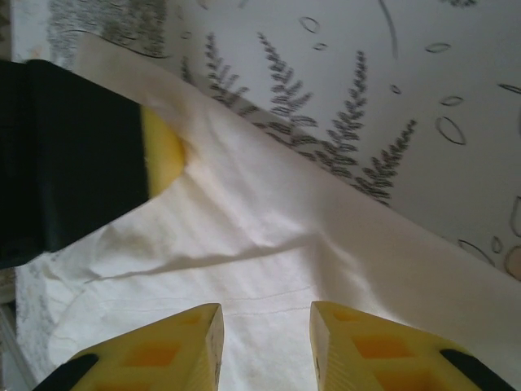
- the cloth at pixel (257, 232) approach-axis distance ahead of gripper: 48 mm.
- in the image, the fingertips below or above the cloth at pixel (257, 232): Below.
